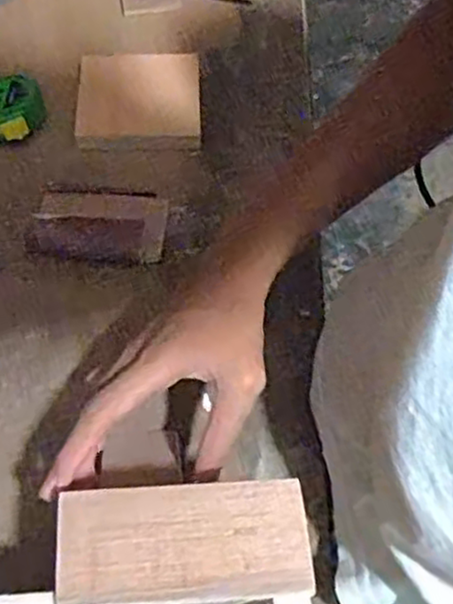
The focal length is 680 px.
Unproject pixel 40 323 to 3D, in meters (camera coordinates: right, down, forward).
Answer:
(-0.146, 0.014, 0.533)

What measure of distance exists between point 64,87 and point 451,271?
51.0 centimetres

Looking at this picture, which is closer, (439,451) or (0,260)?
(439,451)

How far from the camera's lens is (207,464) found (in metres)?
0.416

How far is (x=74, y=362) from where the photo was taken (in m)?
0.516

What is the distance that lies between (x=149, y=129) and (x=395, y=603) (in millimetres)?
411

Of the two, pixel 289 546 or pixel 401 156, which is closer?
pixel 289 546

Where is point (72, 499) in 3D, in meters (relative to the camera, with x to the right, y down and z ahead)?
(-0.074, 0.091, 0.339)

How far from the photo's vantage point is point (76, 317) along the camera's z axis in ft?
1.751

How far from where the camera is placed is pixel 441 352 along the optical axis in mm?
311

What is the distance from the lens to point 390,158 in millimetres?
448

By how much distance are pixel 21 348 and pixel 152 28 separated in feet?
1.231

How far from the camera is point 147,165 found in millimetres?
605

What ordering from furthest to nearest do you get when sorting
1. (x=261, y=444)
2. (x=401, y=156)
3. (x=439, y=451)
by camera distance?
(x=261, y=444) → (x=401, y=156) → (x=439, y=451)

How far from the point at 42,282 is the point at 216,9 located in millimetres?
374

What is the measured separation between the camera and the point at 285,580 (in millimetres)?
335

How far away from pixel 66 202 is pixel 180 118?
14.1cm

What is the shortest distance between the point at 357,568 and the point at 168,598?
0.141 m

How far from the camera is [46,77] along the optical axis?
680mm

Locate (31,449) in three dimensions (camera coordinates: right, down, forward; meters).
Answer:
(-0.137, 0.100, 0.490)

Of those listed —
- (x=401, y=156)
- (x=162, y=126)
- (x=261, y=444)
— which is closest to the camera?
(x=401, y=156)

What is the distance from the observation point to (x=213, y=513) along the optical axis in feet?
1.127

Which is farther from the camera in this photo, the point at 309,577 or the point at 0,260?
the point at 0,260
